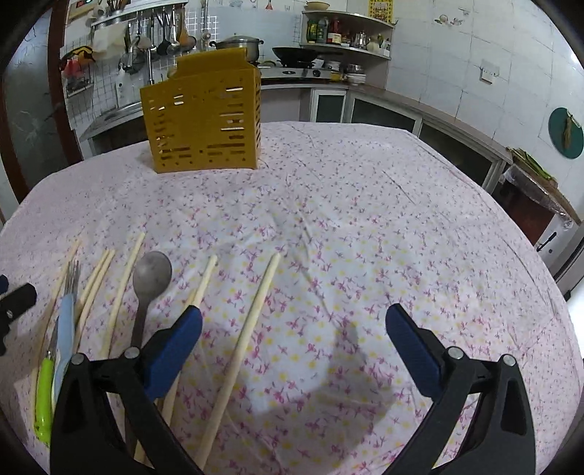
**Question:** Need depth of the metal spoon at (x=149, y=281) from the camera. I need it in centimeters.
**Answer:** 14.1 cm

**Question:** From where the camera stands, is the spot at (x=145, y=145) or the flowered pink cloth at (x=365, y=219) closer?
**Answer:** the flowered pink cloth at (x=365, y=219)

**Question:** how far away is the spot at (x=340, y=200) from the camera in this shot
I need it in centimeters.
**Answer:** 23.3 cm

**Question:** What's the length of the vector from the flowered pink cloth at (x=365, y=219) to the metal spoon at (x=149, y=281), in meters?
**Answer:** 0.198 m

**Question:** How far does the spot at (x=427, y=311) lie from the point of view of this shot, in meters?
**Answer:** 0.143 m

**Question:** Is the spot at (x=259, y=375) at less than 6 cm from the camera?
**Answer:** no

